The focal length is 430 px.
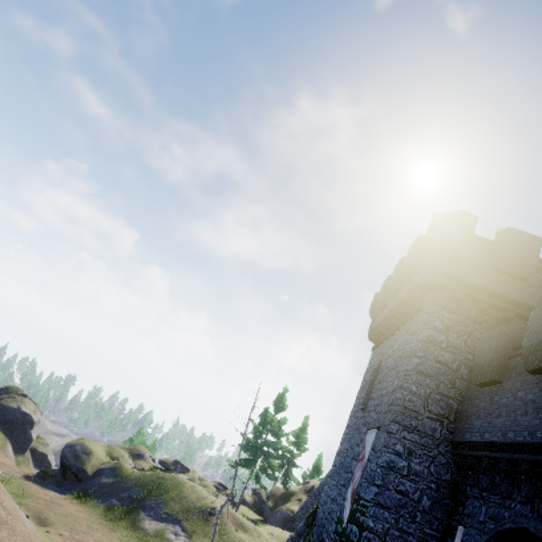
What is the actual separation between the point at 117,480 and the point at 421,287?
23059 millimetres

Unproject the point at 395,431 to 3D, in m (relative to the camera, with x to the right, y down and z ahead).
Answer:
(4.54, 5.87, 14.86)

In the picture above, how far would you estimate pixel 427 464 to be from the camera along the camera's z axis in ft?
47.2

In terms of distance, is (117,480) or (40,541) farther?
(117,480)

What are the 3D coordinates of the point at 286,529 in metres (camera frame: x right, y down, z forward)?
(1.54, 25.08, 38.63)

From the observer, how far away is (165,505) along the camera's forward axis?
77.9 feet

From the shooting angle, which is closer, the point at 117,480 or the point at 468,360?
the point at 468,360

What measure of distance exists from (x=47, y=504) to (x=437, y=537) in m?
20.4

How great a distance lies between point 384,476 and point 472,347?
19.5 ft

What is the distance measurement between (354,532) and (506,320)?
9756 millimetres

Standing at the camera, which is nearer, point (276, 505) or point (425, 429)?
point (425, 429)

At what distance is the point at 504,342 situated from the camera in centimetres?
1340

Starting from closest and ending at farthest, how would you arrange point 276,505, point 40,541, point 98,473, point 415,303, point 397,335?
1. point 40,541
2. point 415,303
3. point 397,335
4. point 98,473
5. point 276,505

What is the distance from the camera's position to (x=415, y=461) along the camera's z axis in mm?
14415

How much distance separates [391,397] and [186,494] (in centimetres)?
1601

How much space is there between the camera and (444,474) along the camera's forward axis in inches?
561

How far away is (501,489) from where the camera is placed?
11.0 m

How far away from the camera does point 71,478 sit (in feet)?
92.6

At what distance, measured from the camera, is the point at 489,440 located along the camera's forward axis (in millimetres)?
12045

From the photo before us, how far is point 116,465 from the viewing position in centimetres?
2895

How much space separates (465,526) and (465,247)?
33.2 feet

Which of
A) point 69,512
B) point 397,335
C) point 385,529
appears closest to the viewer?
point 385,529

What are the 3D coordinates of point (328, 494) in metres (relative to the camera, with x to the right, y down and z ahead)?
(2.98, 11.45, 20.49)
